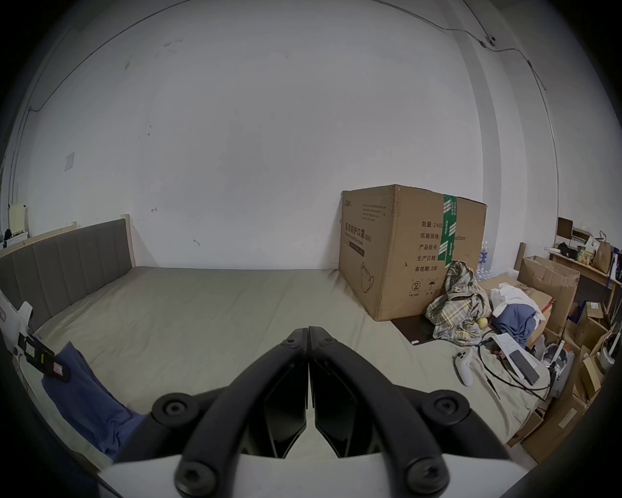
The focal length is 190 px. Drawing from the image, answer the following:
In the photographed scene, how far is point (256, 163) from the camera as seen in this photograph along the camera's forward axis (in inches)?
40.34

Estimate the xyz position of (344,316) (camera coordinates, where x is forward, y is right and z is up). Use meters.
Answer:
(0.700, 0.130, -0.259)

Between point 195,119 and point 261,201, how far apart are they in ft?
2.38

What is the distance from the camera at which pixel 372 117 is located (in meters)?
1.02

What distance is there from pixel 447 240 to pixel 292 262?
0.88 meters

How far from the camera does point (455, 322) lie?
49.2 centimetres

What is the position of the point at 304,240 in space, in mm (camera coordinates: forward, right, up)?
(1178, -42, 52)

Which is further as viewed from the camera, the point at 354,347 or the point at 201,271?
the point at 201,271

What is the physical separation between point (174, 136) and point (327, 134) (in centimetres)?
100.2

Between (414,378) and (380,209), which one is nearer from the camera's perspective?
(414,378)

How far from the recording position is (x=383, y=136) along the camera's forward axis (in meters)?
1.06

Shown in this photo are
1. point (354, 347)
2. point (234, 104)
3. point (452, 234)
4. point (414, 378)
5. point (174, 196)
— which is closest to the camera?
point (414, 378)

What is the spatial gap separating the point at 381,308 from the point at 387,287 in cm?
8.8

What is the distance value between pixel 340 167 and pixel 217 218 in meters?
0.81

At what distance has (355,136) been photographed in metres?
1.05

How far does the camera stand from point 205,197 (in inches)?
40.54

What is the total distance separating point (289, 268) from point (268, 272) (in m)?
0.16

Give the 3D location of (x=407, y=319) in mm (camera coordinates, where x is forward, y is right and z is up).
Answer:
(667, 383, -279)

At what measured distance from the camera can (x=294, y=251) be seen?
1.19 m

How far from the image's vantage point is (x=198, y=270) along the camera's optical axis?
106.5 centimetres

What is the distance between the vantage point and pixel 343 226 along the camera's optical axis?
1137mm

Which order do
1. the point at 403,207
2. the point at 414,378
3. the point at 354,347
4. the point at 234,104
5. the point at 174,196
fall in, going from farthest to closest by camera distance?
the point at 174,196
the point at 234,104
the point at 403,207
the point at 354,347
the point at 414,378

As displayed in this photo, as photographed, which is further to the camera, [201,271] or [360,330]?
[201,271]
